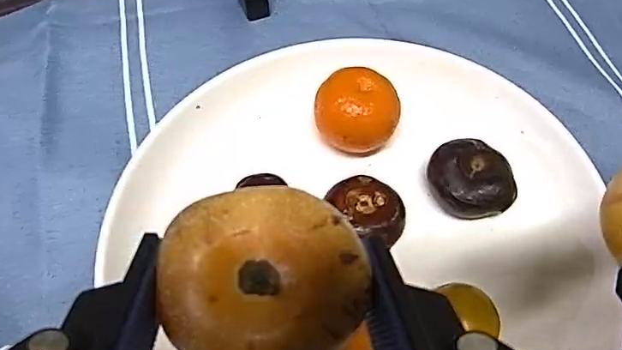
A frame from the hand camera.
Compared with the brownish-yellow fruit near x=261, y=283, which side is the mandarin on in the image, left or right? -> Right.
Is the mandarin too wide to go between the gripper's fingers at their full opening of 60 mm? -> No.
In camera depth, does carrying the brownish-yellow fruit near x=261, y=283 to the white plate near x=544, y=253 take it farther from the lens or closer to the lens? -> Farther.
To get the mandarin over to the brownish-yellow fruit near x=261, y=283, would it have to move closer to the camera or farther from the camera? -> Closer.
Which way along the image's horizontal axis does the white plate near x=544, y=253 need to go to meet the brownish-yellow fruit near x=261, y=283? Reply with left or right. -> Left.
